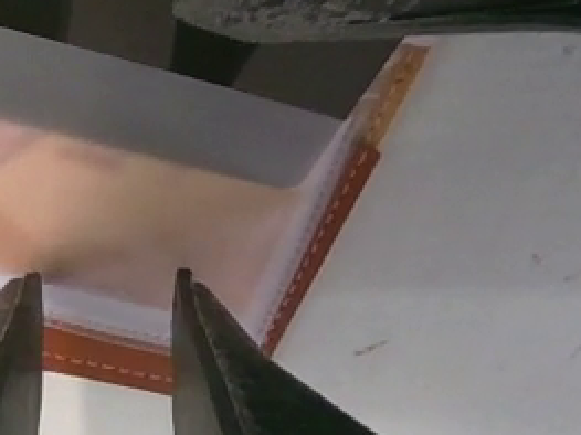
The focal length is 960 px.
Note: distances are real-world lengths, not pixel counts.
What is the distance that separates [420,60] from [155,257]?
53 millimetres

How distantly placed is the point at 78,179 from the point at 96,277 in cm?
2.1

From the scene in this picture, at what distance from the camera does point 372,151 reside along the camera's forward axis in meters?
0.16

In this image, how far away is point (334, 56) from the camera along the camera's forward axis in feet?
0.46

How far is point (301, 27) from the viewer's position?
4.50 inches

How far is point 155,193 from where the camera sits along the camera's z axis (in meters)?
0.15

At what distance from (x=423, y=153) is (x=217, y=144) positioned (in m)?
0.04

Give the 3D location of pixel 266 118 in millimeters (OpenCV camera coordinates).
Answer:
(-4, -15, 145)

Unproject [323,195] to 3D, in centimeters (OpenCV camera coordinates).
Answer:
(0.5, -0.4, 16.0)

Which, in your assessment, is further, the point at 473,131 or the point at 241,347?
the point at 473,131

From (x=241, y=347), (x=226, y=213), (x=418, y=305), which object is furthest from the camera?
(x=418, y=305)

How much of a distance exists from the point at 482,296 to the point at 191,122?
0.07 m

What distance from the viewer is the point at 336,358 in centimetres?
18.4

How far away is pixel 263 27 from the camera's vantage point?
0.378 feet

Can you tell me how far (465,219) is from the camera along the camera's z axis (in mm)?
172

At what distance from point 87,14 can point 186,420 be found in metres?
0.06

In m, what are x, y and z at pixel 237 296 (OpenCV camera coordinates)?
(-0.010, 0.014, 0.168)

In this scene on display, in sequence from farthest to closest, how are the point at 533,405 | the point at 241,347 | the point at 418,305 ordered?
1. the point at 533,405
2. the point at 418,305
3. the point at 241,347

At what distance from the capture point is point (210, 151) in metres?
0.15

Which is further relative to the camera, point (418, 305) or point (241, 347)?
point (418, 305)

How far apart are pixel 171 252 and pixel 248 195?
0.65 inches

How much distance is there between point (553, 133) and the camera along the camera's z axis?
0.544 feet
